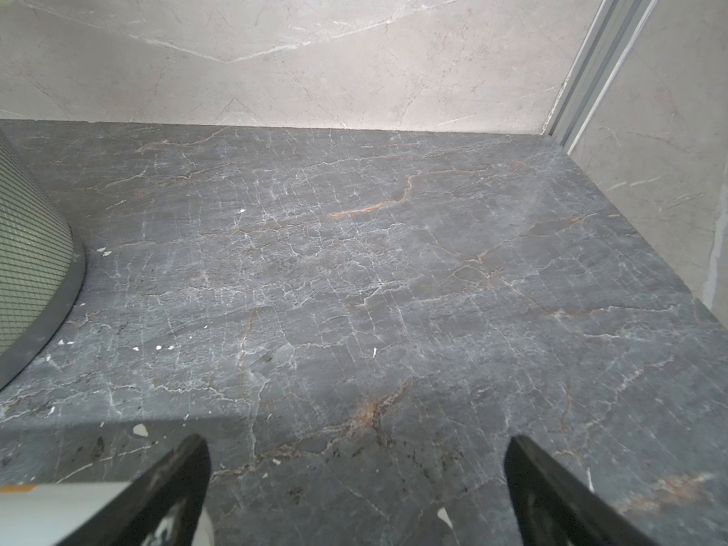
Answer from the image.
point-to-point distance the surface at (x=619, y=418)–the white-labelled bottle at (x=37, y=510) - 26.8cm
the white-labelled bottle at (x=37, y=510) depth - 9.3cm
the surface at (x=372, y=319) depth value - 21.6cm
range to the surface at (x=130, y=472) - 15.1cm
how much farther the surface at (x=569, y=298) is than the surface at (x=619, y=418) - 5.7cm
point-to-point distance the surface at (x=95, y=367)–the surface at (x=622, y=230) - 43.7cm
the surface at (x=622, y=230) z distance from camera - 29.7cm
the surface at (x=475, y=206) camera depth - 30.6cm
